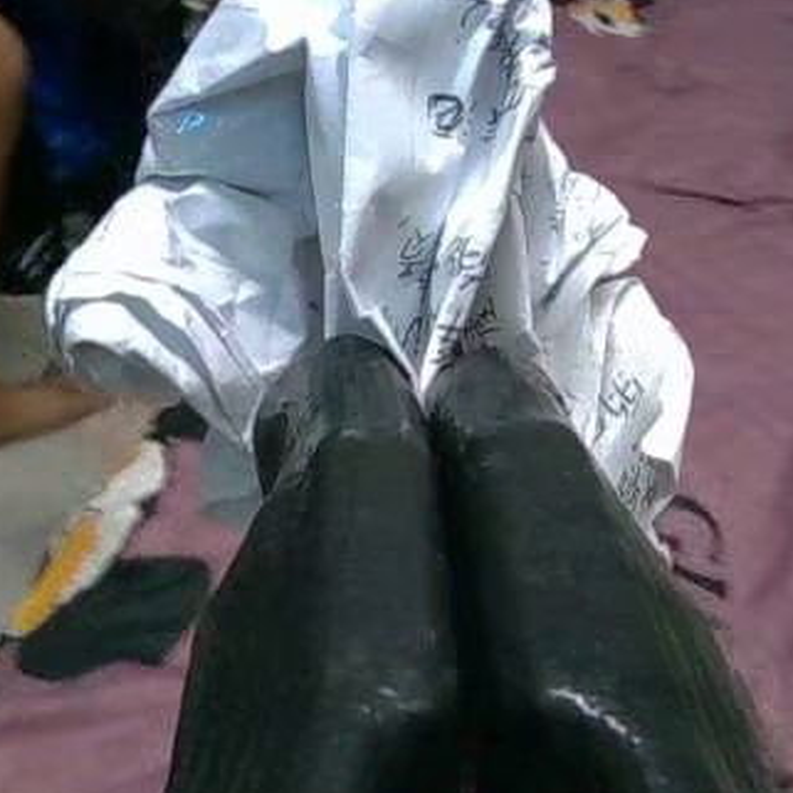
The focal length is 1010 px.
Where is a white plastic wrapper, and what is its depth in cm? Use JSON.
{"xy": [352, 174], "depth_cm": 10.0}
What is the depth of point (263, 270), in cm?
12.0
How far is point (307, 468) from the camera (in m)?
0.070
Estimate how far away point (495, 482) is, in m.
0.069
